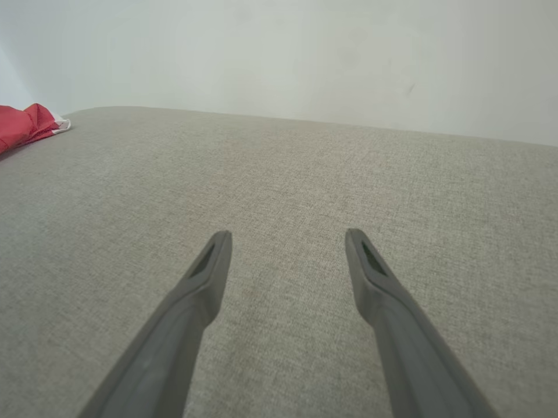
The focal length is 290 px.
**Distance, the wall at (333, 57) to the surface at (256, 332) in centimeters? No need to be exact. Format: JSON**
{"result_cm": 43}

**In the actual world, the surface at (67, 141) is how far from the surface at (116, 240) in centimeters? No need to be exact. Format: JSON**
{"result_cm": 23}

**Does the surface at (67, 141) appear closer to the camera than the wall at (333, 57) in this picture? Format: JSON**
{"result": true}

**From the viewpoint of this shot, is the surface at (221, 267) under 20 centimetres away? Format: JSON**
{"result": true}

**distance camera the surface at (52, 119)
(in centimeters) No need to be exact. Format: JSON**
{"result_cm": 40}

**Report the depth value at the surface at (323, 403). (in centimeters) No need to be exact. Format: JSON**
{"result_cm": 9}

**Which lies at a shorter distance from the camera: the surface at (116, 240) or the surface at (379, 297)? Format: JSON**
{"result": "surface at (379, 297)"}

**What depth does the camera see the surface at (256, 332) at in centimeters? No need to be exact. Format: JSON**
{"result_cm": 12}

